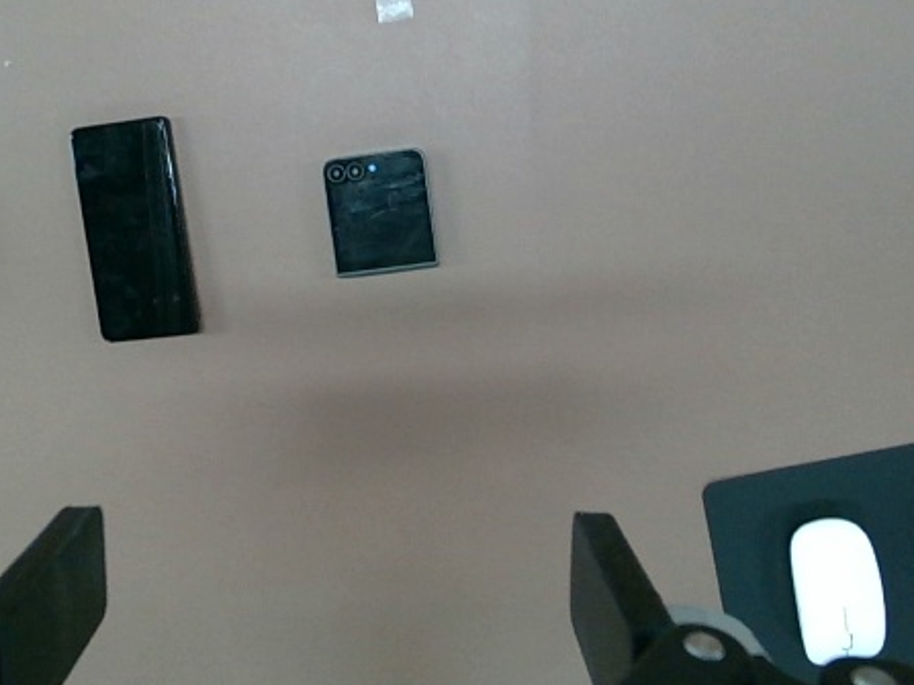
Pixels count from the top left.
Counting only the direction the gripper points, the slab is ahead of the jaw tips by 40.3 cm.
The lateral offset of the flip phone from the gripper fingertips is 0.3 cm right.
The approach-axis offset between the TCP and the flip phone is 39.6 cm.
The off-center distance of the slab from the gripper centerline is 17.3 cm left.
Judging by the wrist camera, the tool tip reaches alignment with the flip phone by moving up.
